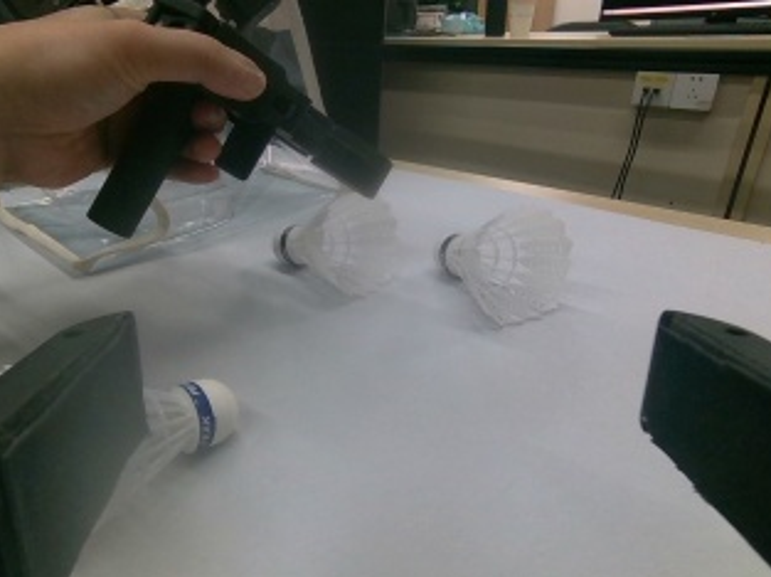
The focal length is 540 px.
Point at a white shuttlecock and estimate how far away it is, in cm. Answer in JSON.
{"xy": [508, 257], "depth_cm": 29.6}
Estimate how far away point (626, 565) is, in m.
0.16
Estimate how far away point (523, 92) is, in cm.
154.2
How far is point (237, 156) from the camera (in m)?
0.29
